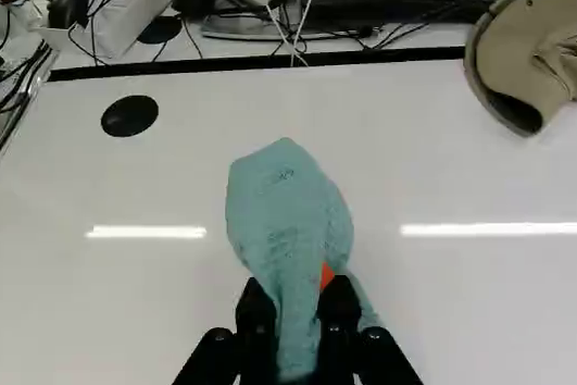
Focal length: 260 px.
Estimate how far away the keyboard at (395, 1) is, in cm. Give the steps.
Physical size ≈ 31.3 cm
Edges: (312, 1), (493, 1)
Size in pixels = 493 - 312 = 181 px
Depth = focal length * physical size / size in pixels = 260 * 31.3 / 181 = 45.0 cm
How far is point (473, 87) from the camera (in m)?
0.390
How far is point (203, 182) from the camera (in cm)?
33.8
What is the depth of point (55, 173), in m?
0.353
